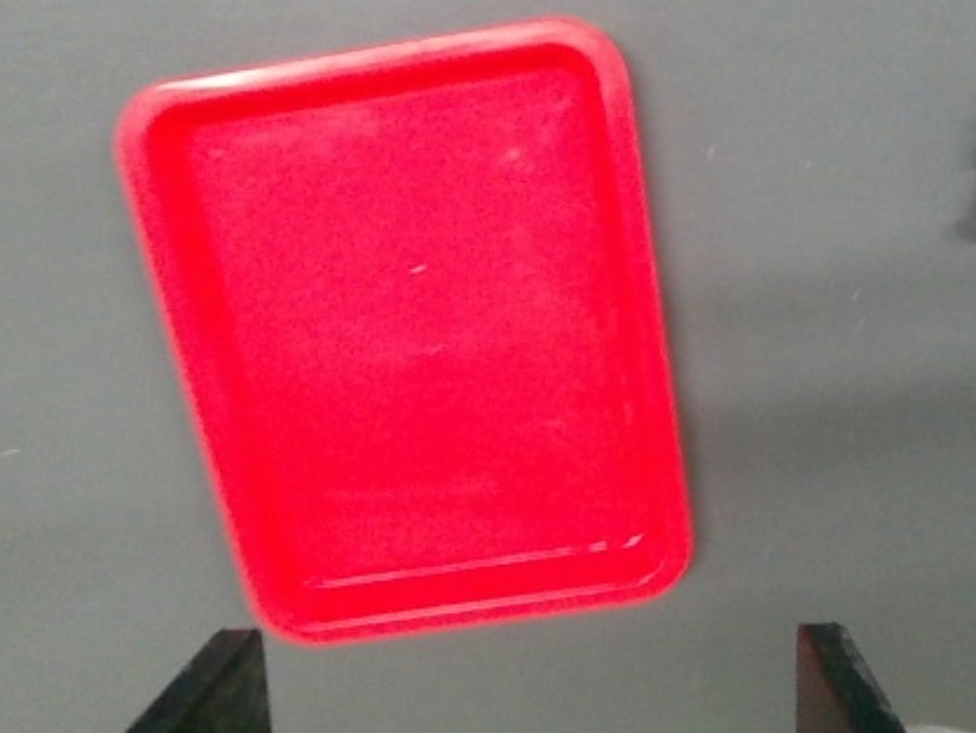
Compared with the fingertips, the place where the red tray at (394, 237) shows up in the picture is higher.
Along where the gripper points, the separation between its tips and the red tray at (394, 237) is 0.35 metres.
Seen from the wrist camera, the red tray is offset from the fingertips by 0.10 metres to the left.
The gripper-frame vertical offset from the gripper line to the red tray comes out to 0.09 metres up.
